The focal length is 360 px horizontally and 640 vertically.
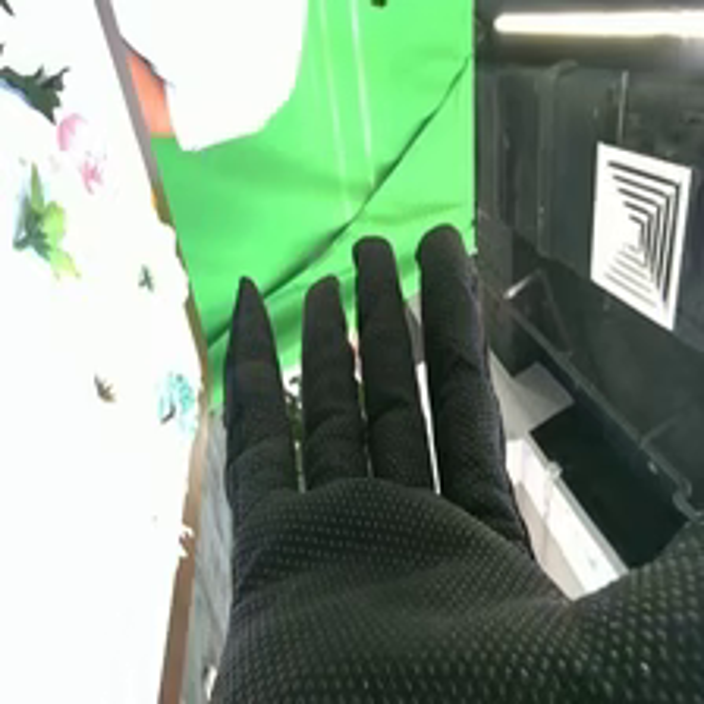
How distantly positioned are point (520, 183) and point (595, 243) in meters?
0.591

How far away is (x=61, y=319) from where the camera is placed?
0.227 m

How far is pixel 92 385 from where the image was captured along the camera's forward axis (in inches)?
9.68

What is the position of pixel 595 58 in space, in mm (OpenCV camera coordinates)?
(1305, -891, 1912)

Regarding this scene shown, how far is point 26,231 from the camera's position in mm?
209

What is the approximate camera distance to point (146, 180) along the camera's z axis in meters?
0.417

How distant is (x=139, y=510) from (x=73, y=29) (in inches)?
9.70

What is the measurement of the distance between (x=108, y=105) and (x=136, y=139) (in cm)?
5.5

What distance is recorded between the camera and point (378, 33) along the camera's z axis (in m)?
1.208

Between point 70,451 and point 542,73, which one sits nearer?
point 70,451

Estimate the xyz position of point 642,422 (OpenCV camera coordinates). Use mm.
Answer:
(1825, 262, 2234)

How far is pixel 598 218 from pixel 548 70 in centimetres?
59.3

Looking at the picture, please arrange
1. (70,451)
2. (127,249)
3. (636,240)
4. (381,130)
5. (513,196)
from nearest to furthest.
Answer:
(70,451)
(127,249)
(381,130)
(636,240)
(513,196)

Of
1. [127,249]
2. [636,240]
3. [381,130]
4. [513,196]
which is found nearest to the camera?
[127,249]

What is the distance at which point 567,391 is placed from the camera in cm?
317.4

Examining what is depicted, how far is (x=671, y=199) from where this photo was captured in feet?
5.492

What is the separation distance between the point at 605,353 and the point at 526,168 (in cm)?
88.5

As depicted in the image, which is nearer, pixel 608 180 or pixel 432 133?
pixel 432 133

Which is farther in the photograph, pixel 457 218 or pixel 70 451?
pixel 457 218

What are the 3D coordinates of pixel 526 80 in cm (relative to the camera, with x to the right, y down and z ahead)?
(111.1, -98.5, 229.2)

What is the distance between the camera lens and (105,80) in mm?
357

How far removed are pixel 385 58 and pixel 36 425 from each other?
1.227 metres

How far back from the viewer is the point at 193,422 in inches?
13.88
